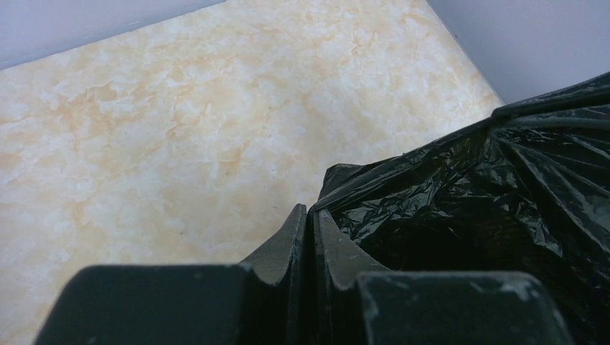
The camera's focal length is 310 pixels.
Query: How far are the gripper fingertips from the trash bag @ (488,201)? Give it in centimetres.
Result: 10.1 cm
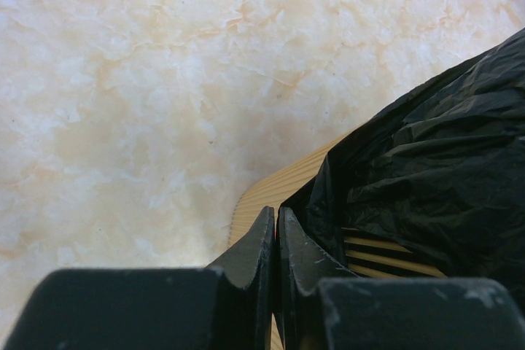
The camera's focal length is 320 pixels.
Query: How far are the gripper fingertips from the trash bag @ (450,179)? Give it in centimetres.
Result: 7.5 cm
